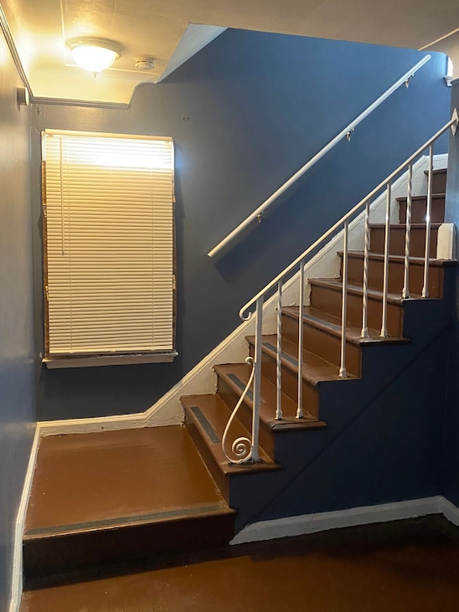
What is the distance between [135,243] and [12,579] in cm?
184

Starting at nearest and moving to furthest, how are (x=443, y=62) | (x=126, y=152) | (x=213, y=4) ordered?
(x=213, y=4), (x=126, y=152), (x=443, y=62)

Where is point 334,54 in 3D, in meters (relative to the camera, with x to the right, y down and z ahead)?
(0.71, -1.69, 3.41)

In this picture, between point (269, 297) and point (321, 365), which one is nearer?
point (321, 365)

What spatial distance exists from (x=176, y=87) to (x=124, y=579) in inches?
104

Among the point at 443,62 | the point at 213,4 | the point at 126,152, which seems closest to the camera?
the point at 213,4

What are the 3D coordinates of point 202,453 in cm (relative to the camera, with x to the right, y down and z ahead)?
(-15, 81, 291)

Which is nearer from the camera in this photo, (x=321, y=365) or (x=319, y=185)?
(x=321, y=365)

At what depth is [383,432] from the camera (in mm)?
2580

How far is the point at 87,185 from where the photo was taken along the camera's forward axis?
3.03 metres

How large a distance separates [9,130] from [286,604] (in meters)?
2.18

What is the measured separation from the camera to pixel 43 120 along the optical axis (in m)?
3.00

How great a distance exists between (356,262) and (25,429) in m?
2.15

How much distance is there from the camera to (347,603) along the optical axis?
2062 millimetres

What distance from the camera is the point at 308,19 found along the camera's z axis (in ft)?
7.14

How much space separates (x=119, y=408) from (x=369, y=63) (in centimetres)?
286

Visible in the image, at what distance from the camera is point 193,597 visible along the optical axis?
2094 mm

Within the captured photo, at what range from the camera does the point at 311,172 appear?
3.47 meters

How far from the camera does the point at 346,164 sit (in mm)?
3536

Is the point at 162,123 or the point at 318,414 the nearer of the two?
the point at 318,414

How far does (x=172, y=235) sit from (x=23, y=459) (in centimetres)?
150

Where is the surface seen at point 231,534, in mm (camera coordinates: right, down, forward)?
(11, 1039, 2407)

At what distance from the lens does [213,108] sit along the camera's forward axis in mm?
3226
